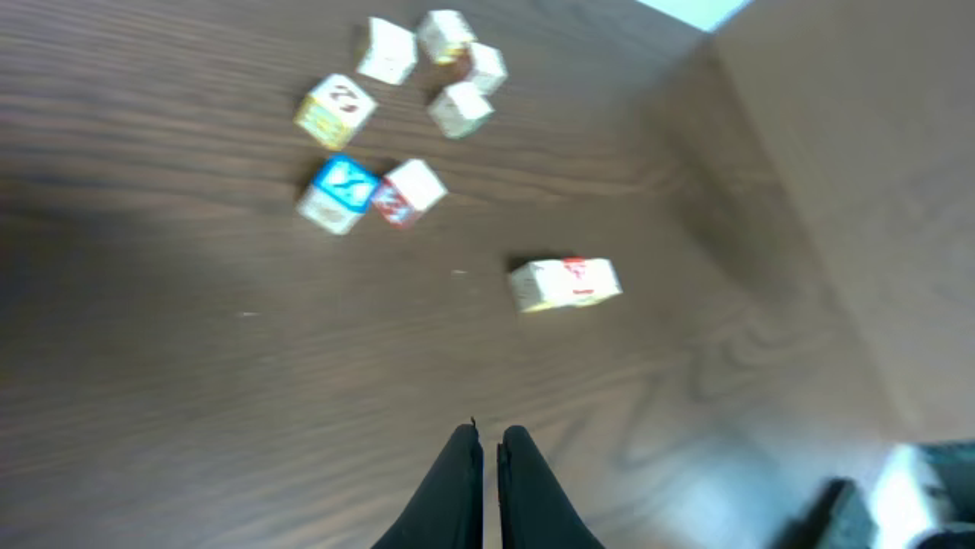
Can I get the width of the pale block at (412, 191)?
A. 2.3 cm
B. 4.3 cm
C. 1.3 cm
D. 7.8 cm
-> B
How far does the pale block at (412, 191) lie from the point of view of this shot?
A. 73.5 cm
B. 31.9 cm
C. 21.0 cm
D. 48.4 cm
-> B
Range to the big pale cube at (387, 63)?
A. 75.3 cm
B. 325.2 cm
C. 36.2 cm
D. 156.5 cm
-> C
